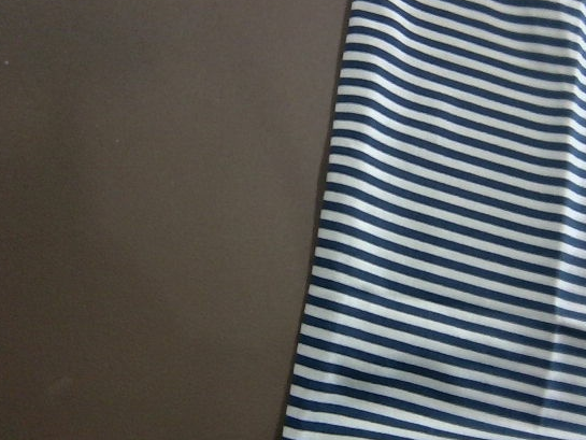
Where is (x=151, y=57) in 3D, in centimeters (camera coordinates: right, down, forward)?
(-4.8, -5.5, 16.9)

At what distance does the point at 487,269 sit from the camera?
17.1 cm

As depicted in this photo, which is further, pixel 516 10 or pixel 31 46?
pixel 516 10

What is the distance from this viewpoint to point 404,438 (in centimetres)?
16.0

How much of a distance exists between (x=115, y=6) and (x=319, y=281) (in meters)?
0.12

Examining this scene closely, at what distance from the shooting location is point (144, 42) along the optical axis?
6.67 inches

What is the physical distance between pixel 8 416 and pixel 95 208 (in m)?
0.07

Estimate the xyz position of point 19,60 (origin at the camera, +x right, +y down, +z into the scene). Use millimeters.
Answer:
(-91, -53, 165)

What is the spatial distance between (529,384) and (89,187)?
0.16 metres

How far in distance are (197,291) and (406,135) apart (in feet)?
0.29

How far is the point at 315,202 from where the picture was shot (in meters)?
0.17

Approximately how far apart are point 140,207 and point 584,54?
17.0cm

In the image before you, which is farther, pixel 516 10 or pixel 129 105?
pixel 516 10

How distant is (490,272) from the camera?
171 mm

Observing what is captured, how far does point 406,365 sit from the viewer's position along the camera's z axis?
163mm

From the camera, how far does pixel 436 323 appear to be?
0.546 feet

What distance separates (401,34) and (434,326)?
0.337 feet

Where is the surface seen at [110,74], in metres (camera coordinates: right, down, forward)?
(-0.062, -0.049, 0.167)

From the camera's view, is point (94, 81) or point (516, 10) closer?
point (94, 81)

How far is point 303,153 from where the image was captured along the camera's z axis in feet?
0.56

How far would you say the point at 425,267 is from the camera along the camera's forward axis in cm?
16.9
